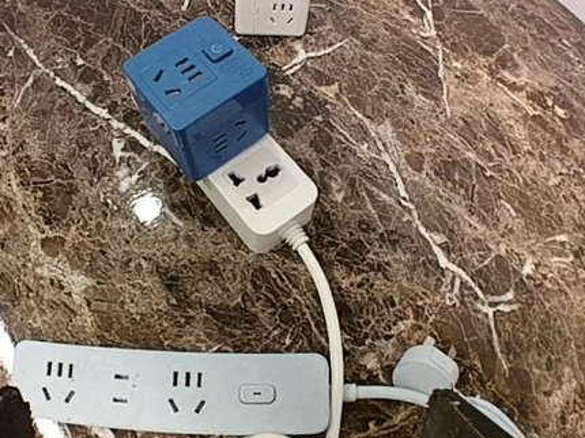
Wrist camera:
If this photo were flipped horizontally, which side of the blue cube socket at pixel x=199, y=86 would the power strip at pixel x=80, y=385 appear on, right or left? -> right
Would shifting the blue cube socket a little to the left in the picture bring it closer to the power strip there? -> yes
